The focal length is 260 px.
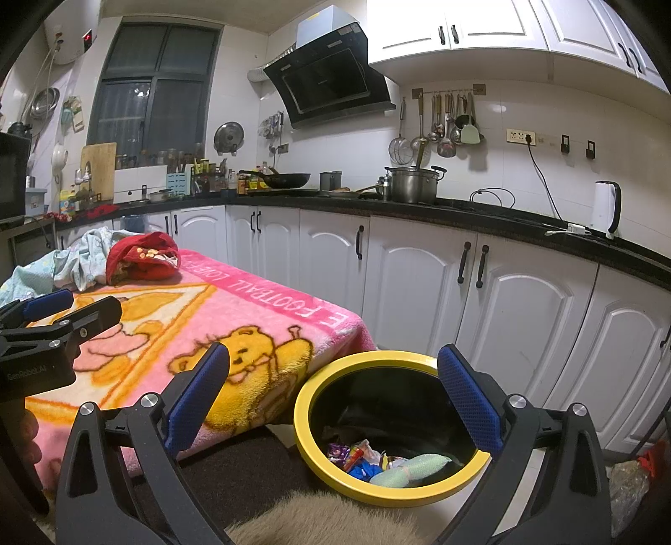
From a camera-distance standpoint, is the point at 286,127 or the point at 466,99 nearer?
the point at 466,99

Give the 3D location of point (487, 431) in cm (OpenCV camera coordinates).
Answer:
(5.2, 5.3, 6.4)

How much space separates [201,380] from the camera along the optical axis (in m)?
0.086

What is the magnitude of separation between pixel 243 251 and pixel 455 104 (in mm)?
1556

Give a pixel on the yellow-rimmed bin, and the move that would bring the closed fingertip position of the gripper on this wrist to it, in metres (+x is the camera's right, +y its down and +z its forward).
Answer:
[310,440], offset (-0.026, 0.147, 0.112)

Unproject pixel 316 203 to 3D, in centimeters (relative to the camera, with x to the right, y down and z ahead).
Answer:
(-7.2, -30.1, 105.5)

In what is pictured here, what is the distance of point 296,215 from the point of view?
1181 millimetres

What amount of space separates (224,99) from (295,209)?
174.0cm

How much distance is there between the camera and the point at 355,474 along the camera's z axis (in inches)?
13.83

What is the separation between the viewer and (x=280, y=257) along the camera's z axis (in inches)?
52.93

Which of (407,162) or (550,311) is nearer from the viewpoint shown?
(550,311)

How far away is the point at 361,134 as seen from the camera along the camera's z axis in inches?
57.28

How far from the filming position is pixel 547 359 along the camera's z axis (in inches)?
21.19

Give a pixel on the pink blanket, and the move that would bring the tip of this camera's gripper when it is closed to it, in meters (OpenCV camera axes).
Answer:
[260, 306], offset (-0.136, 0.022, 0.331)

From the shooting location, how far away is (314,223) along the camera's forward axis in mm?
1106

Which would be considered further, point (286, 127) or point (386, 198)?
point (286, 127)

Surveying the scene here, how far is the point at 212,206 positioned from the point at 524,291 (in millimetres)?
1808

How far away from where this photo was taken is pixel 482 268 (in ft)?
2.124

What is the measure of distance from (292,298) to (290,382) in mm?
214
